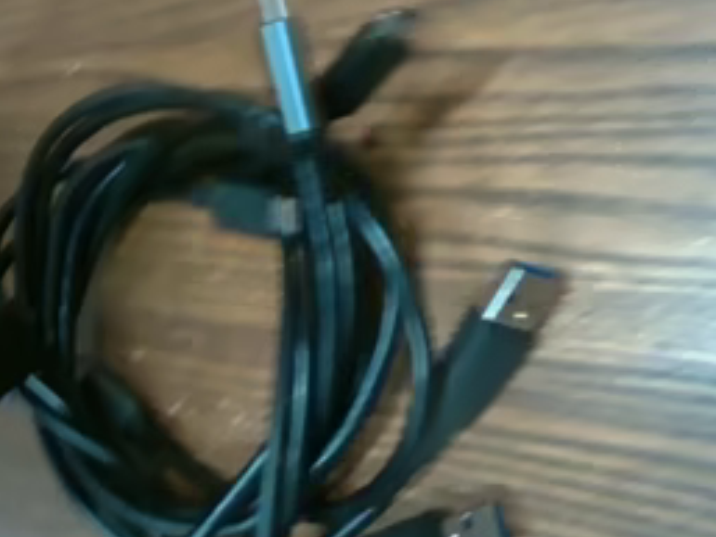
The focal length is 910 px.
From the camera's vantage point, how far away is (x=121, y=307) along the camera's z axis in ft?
0.830

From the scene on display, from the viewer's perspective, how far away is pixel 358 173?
20.5 cm

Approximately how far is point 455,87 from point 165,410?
11.5cm

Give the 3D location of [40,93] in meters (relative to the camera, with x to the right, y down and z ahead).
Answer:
(-0.097, -0.054, 0.276)

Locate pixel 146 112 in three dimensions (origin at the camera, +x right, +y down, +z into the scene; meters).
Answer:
(-0.058, -0.043, 0.248)

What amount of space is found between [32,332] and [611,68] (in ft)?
0.503

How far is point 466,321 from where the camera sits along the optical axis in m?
0.193

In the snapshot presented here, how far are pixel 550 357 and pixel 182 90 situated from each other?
0.369ft

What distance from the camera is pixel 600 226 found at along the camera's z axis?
0.182 m

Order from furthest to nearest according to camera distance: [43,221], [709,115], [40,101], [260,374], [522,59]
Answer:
[40,101] → [43,221] → [260,374] → [522,59] → [709,115]

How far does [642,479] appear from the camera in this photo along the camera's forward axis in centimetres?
17.5

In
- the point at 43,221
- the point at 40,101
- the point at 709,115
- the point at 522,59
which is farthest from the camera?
the point at 40,101

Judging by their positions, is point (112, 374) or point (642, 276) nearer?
point (642, 276)

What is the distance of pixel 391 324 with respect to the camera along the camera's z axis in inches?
7.75

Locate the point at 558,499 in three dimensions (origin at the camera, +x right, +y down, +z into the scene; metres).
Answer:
(0.041, 0.047, 0.184)

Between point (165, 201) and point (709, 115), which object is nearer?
point (709, 115)

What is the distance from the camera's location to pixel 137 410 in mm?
243

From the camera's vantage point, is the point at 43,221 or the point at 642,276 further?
the point at 43,221

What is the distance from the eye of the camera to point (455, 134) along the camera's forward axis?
20.0cm

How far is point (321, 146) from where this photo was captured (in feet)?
0.639

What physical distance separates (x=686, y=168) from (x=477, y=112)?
0.153 ft

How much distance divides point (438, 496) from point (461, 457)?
0.034 feet

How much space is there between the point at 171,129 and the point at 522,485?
12.3 cm
